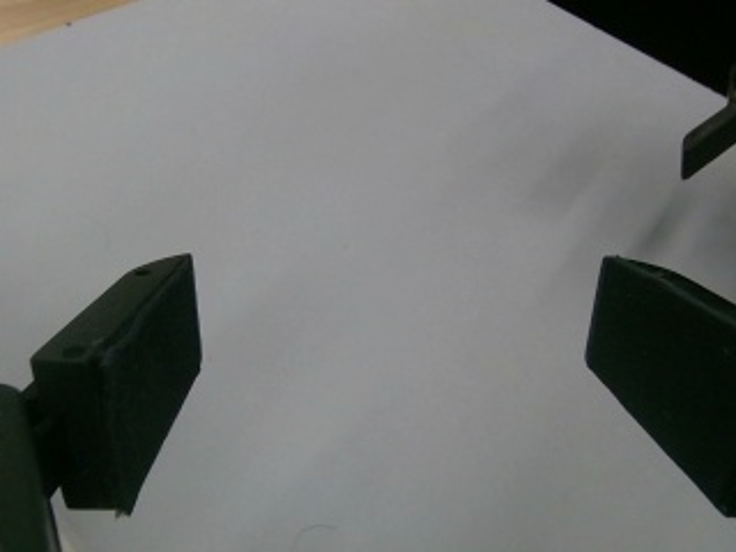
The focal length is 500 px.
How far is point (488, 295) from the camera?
283 millimetres

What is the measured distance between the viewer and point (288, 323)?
243mm

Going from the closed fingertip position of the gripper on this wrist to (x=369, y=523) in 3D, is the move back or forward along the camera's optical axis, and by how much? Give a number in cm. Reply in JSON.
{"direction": "forward", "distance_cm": 8.9}

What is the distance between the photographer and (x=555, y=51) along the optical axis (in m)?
0.461

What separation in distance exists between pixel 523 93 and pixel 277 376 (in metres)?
0.315

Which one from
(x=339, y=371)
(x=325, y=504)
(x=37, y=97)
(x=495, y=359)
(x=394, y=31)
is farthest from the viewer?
(x=394, y=31)

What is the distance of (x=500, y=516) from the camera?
0.709ft

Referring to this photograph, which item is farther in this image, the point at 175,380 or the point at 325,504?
the point at 325,504

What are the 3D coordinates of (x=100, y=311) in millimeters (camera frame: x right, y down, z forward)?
(-41, 5, 73)

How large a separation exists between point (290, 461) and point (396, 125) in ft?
0.779

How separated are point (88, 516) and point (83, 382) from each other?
15.2cm

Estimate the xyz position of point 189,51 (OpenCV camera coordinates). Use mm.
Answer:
(-125, -157, 342)

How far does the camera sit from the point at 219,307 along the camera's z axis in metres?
0.238

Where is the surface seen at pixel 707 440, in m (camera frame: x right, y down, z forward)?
(0.050, 0.025, 0.076)

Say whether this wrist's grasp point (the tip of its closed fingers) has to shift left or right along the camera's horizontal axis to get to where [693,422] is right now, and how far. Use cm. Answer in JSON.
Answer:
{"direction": "right", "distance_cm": 4.6}

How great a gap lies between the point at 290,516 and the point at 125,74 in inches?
11.18

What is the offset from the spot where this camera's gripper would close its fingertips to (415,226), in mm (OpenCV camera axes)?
(24, -31, 188)

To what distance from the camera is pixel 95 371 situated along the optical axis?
0.203ft

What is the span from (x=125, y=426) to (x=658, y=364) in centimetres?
8.5

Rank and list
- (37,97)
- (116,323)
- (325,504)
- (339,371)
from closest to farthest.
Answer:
(116,323) < (325,504) < (339,371) < (37,97)

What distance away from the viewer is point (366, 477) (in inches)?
8.31

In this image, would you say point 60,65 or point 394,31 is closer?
point 60,65

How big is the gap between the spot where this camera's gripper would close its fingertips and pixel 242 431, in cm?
12.9

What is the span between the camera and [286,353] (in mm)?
234

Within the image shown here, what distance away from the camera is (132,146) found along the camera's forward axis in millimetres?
282

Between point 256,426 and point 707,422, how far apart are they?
0.172 meters

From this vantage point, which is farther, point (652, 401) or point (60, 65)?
point (60, 65)
